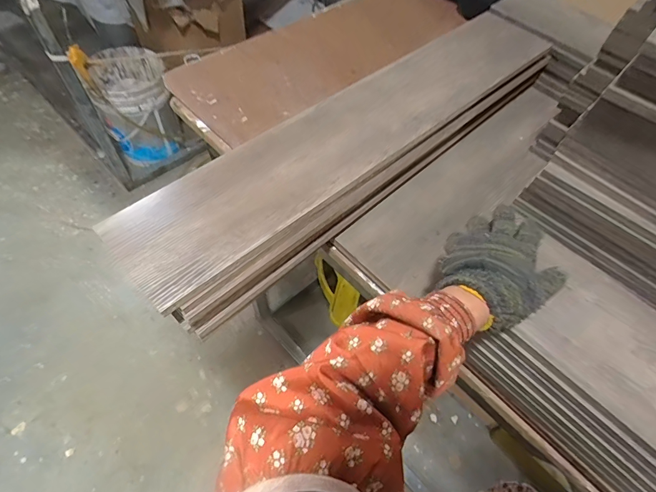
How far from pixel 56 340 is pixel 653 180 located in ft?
5.212

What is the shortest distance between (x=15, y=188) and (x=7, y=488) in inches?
46.32

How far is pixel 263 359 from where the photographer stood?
50.33 inches

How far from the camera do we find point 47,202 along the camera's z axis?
1604 mm

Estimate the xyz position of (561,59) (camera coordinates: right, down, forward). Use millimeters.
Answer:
(433, -342, 737)

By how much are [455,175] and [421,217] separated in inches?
3.96

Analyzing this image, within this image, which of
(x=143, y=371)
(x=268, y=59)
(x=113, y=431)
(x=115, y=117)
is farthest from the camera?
(x=115, y=117)

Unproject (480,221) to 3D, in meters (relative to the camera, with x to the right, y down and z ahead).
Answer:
(0.171, -0.026, 0.434)

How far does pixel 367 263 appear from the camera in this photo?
20.19 inches

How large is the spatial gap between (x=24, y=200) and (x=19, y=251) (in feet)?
0.856

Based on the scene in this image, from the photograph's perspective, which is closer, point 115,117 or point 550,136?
point 550,136

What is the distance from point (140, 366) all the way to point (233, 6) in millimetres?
1547

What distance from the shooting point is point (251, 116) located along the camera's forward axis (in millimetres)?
699

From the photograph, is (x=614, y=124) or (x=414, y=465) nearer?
(x=614, y=124)

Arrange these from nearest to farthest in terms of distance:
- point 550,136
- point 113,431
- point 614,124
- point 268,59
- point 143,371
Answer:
point 614,124 < point 550,136 < point 268,59 < point 113,431 < point 143,371

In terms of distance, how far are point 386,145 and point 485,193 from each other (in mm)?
194

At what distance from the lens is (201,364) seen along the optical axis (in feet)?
4.149

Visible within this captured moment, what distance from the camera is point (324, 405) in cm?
25.7

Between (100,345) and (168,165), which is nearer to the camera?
(100,345)

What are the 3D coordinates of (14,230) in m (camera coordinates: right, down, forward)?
(-1.222, -0.057, 1.530)

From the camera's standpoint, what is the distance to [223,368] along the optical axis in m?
1.263

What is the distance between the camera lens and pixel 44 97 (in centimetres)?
204.0

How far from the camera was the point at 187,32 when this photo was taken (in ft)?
5.618
